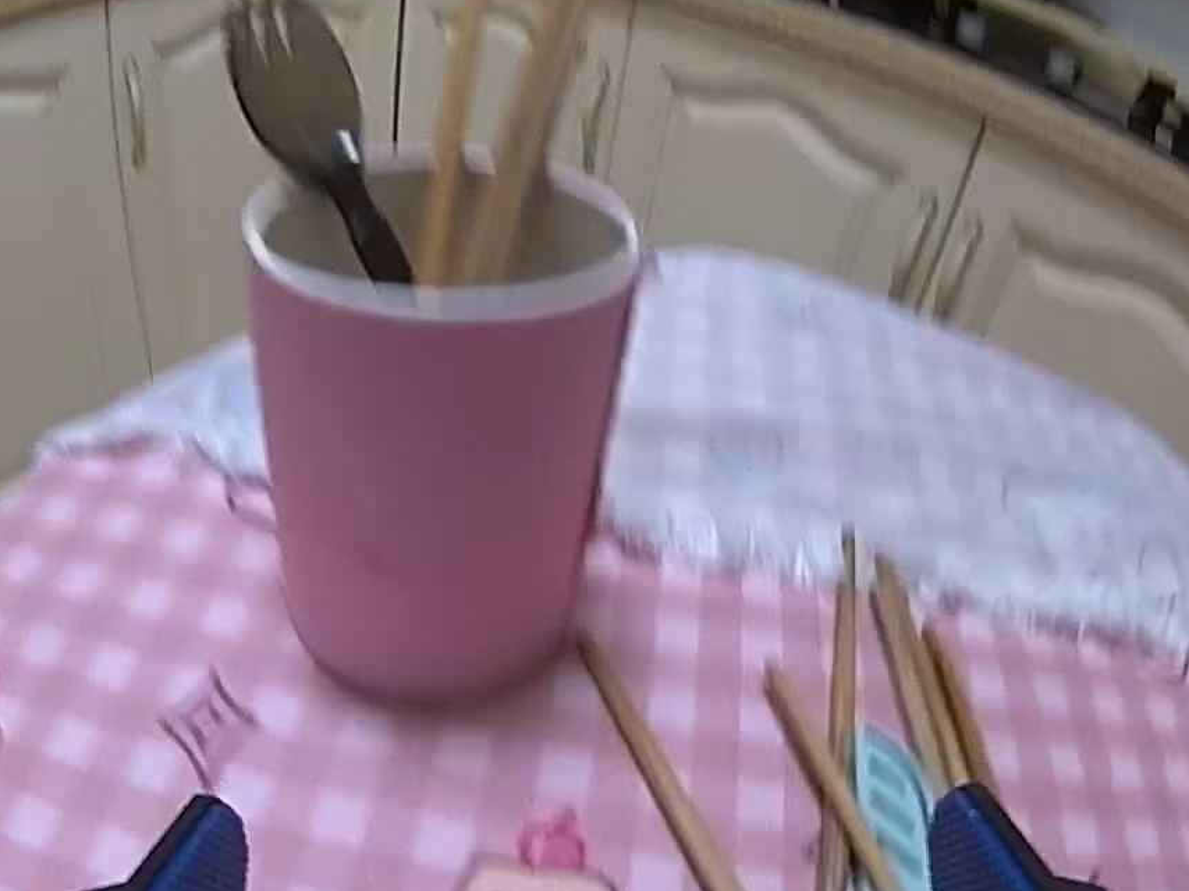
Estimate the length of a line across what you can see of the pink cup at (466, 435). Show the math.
Actual size ≈ 7.0 cm
Opposite edges: (266, 445), (607, 429)
Apparent size = √((607 − 266)² + (445 − 429)²) = 341 px
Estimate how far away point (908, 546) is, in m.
0.27
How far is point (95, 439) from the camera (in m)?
0.25
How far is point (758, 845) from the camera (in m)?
0.19
